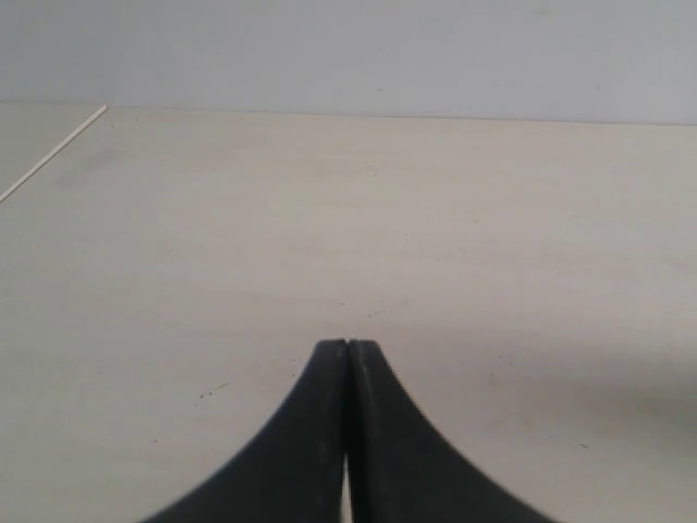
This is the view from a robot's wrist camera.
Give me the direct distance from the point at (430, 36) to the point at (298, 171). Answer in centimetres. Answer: 21.5 cm
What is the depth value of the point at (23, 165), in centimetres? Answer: 56.0 cm
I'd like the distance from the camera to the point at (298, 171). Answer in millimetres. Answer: 553 mm
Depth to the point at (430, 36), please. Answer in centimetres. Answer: 59.8 cm
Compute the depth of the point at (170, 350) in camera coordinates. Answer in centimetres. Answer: 35.6 cm
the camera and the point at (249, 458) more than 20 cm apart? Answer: no
